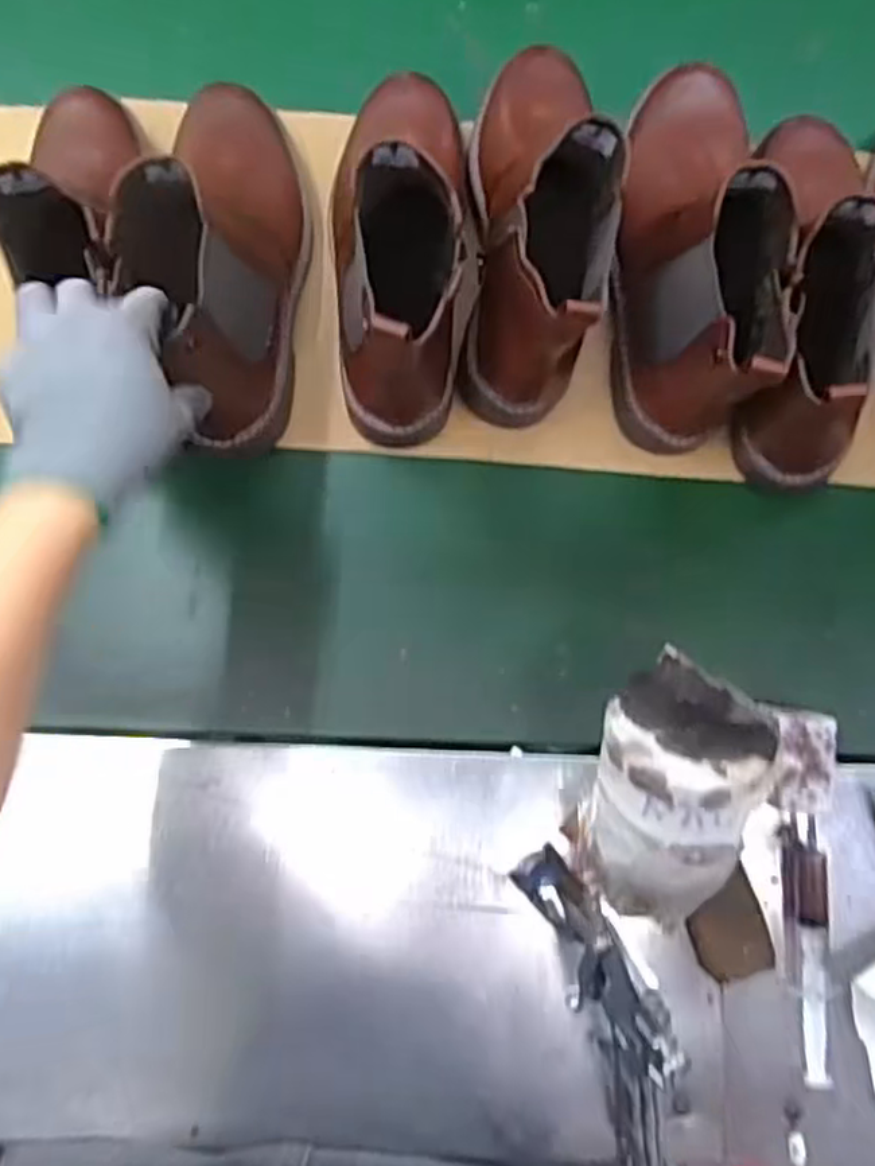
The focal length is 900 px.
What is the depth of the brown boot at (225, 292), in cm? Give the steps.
Edges: (246, 88), (199, 444)
Actual size ≈ 21.9 cm
Size in pixels = √((246 - 199)² + (444 - 88)²) = 359 px
Depth = focal length × actual size / size in pixels = 900 × 21.9 / 359 = 54.9 cm
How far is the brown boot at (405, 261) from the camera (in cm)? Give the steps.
Edges: (395, 73), (416, 445)
Actual size ≈ 23.0 cm
Size in pixels = √((416 - 395)² + (445 - 73)²) = 373 px
Depth = focal length × actual size / size in pixels = 900 × 23.0 / 373 = 55.5 cm
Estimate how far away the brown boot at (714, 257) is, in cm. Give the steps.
Edges: (697, 63), (685, 452)
Actual size ≈ 24.0 cm
Size in pixels = √((697 - 685)² + (452 - 63)²) = 389 px
Depth = focal length × actual size / size in pixels = 900 × 24.0 / 389 = 55.5 cm
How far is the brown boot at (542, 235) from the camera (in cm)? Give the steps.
Edges: (549, 46), (532, 425)
Actual size ≈ 23.5 cm
Size in pixels = √((549 - 532)² + (425 - 46)²) = 379 px
Depth = focal length × actual size / size in pixels = 900 × 23.5 / 379 = 55.8 cm
